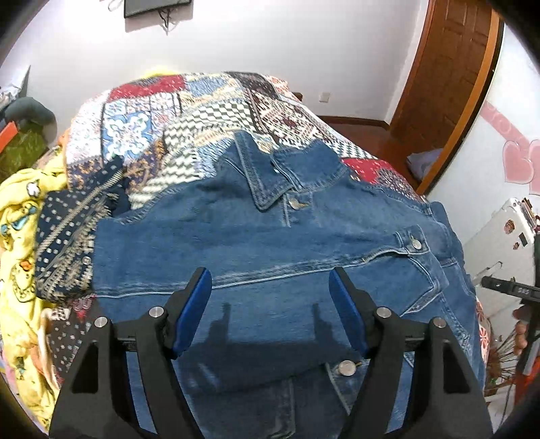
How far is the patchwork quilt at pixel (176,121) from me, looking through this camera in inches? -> ~15.1 inches.
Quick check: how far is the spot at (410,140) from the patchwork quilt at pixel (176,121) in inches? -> ~79.6 inches.
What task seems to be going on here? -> Folding or spreading out a denim jacket.
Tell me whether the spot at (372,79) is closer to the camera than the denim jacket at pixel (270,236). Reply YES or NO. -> NO.
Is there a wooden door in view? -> Yes, at the upper right.
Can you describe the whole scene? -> A blue denim garment is spread out on a colourful patchwork cover in a room with white walls. Black gripper fingers reach in from the bottom edge, and part of another dark gripper shows at the right. A window and a brown wooden door are in the background.
